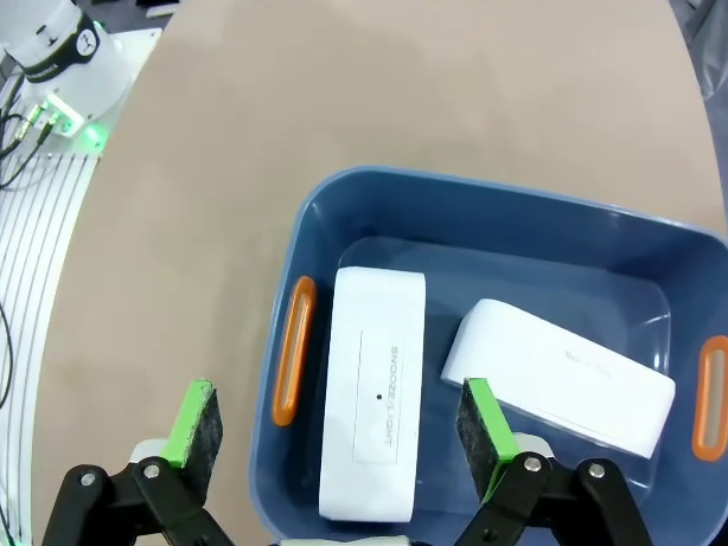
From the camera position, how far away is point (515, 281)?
0.29m

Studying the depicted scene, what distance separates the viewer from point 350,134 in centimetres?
34.0

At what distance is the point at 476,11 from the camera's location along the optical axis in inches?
14.76

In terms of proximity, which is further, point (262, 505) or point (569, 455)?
point (569, 455)

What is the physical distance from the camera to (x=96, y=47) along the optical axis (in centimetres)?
46.2

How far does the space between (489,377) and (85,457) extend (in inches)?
12.72

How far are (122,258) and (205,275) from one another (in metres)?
0.09

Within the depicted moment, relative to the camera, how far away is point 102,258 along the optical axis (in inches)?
12.95

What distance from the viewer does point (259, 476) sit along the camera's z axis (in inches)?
7.43

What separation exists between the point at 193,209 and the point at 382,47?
0.23 meters

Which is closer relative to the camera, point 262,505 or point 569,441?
point 262,505

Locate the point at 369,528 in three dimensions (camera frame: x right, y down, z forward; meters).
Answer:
(0.003, 0.141, 0.208)

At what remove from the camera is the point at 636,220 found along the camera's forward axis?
0.21 m

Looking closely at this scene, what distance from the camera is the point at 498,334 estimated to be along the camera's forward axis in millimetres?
208

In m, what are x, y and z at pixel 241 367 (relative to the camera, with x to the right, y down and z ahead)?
(-0.088, 0.068, 0.295)

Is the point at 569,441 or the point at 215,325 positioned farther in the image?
the point at 215,325

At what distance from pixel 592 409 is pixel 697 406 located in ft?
0.37

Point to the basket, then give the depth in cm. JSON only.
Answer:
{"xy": [465, 185], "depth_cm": 21.9}
